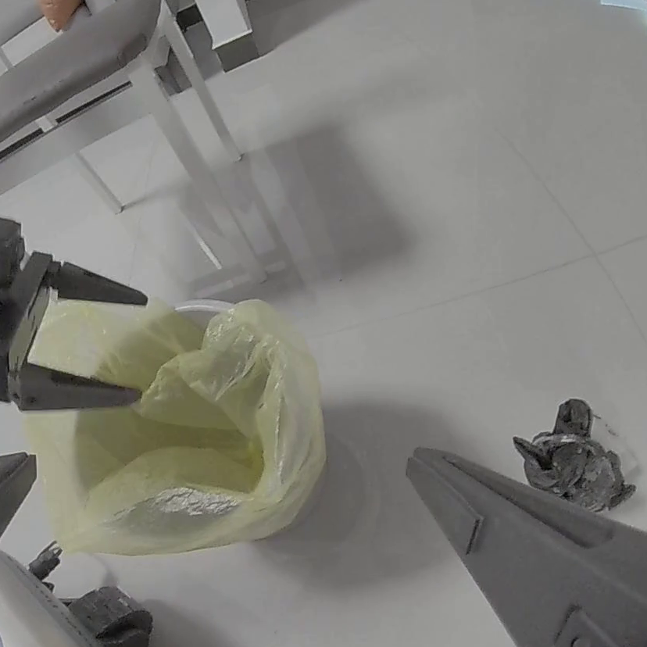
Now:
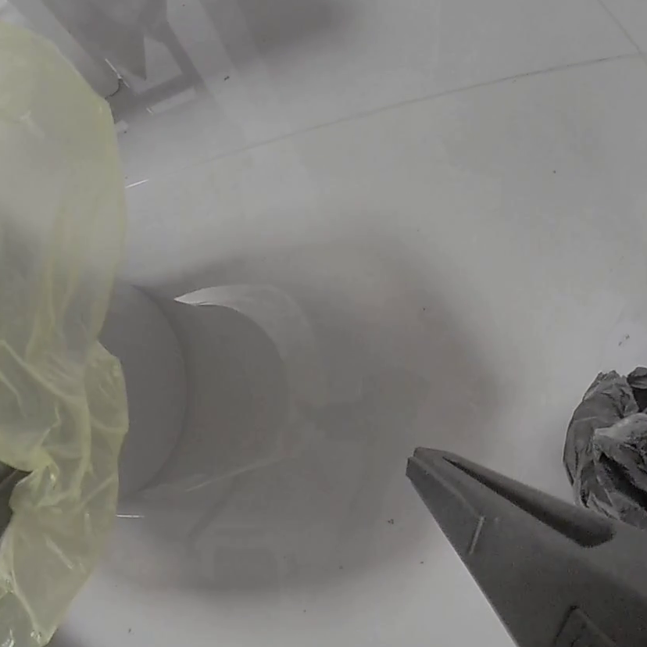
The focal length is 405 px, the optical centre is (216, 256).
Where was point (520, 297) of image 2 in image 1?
[509, 406]
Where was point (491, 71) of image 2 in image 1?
[495, 281]
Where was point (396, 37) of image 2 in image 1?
[441, 261]
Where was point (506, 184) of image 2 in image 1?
[501, 347]
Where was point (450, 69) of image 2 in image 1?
[472, 281]
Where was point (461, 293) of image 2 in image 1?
[477, 405]
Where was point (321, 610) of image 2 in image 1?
[408, 590]
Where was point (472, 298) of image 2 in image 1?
[483, 408]
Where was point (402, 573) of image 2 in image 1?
[454, 561]
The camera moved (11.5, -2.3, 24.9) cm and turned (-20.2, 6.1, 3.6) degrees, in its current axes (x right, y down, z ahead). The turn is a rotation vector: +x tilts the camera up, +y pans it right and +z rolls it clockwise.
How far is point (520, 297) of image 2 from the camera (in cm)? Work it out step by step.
In image 1: (509, 406)
Lens distortion: too large to triangulate
Estimated depth ≈ 21.7 cm
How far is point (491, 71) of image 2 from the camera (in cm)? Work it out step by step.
In image 1: (495, 281)
Lens distortion: too large to triangulate
Estimated depth ≈ 26.3 cm
